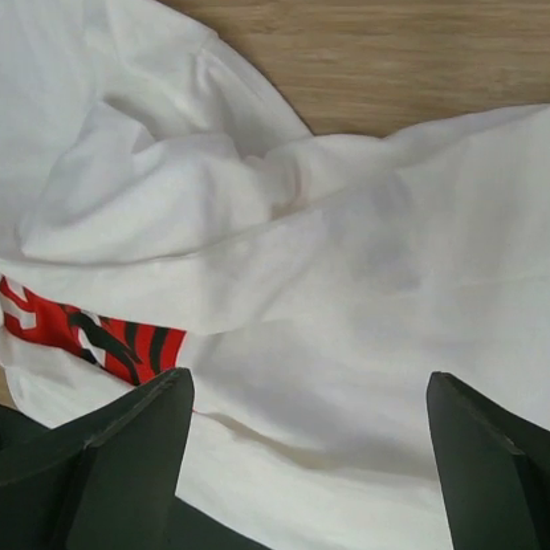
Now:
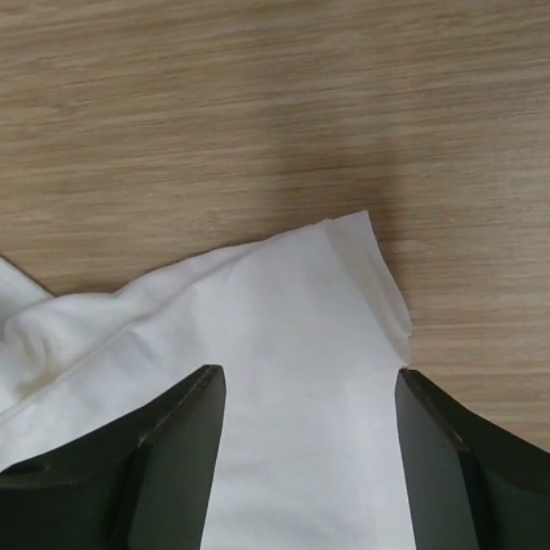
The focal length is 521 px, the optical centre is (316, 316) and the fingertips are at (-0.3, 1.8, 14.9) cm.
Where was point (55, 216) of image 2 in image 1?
[340, 57]
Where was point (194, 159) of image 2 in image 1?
[504, 12]
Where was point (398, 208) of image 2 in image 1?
out of view
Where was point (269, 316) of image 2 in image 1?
[536, 183]
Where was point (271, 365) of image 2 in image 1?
[521, 234]
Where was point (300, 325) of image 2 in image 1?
out of view
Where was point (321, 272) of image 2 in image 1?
out of view
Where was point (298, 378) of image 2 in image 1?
[544, 255]
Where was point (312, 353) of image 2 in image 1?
out of view
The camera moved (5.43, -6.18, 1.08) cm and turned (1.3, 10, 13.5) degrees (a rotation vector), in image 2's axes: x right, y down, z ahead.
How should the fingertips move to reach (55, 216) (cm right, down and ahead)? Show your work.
Match in image 1: (340, 57)
Lens distortion: small
Corrected for the turn = (340, 57) rotated by (-1.3, -10, -13.5) degrees = (189, 79)
Shift in y = 79 - 216 = -137 px
Pixels from centre = 79 - 316 = -237 px
Depth = (focal length × move down - pixels from centre × move ahead) / shift = (521 × (-6.18) - (-237) × 1.08) / (-137) = (-3219.78 - (-255.96)) / (-137) = -2963.82 / (-137) = 21.6 cm
Right of the camera = (x - centre x) × depth / focal length = (55 - 316) × 21.6 / 521 = -10.8 cm
Down from the camera = (y - centre y) × depth / focal length = (216 - 316) × 21.6 / 521 = -4.1 cm
From the fingertips = (right, down, depth) - fingertips = (-10.8, -4.1, 21.6) - (-0.3, 1.8, 14.9) = (-10.5, -5.9, 6.7) cm
Is that point where the fingertips would close? no
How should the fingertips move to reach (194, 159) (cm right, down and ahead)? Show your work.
Match in image 1: (504, 12)
Lens distortion: small
Corrected for the turn = (504, 12) rotated by (-1.3, -10, -13.5) degrees = (336, 14)
Shift in y = 14 - 159 = -145 px
Pixels from centre = 14 - 316 = -302 px
Depth = (focal length × move down - pixels from centre × move ahead) / shift = (521 × (-6.18) - (-302) × 1.08) / (-145) = (-3219.78 - (-326.16)) / (-145) = -2893.62 / (-145) = 20.0 cm
Right of the camera = (x - centre x) × depth / focal length = (194 - 316) × 20.0 / 521 = -4.7 cm
Down from the camera = (y - centre y) × depth / focal length = (159 - 316) × 20.0 / 521 = -6.0 cm
From the fingertips = (right, down, depth) - fingertips = (-4.7, -6.0, 20.0) - (-0.3, 1.8, 14.9) = (-4.4, -7.8, 5.1) cm
Is that point where the fingertips would close? no
